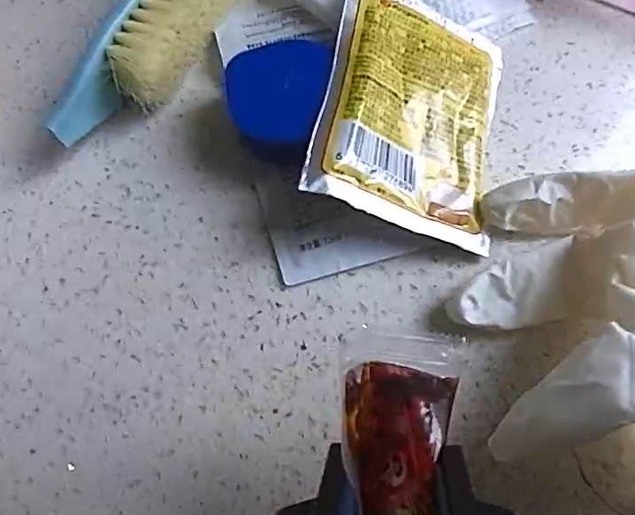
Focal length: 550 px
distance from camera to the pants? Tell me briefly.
The camera can't see the pants from here.

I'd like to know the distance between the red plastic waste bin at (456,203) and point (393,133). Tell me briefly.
I don't see any red plastic waste bin in this image.

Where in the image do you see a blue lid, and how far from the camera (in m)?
(277,85), 0.179m

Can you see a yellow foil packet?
Yes

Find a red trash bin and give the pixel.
I can't answer that: there isn't a red trash bin in the photo.

